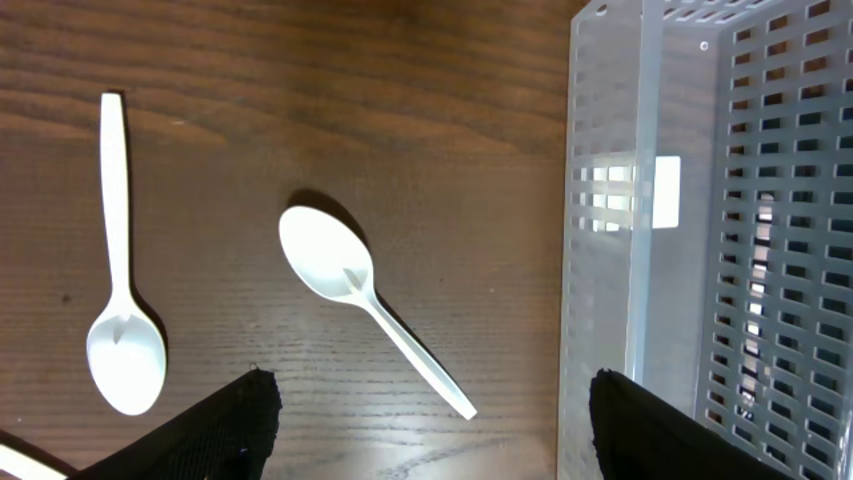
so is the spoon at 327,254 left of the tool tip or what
yes

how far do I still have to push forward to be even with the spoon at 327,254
0.139 m

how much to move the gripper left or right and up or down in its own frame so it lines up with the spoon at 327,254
0.056 m to the left, 0.038 m down

